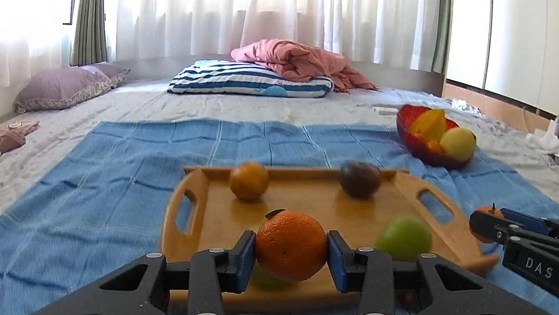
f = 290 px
direction to move the green apple at (404, 238) to reach the striped pillow at (248, 80), left or right: left
For the green apple at (404, 238) versus the striped pillow at (248, 80) in the camera frame, the vertical direction is down.
Toward the green apple at (404, 238), the dark purple fruit at (359, 179) needs a camera-frame move of 13 mm right, 51 mm down and 142 mm back.
the green apple at (404, 238) is the destination; in depth from the camera, the striped pillow at (248, 80) goes closer
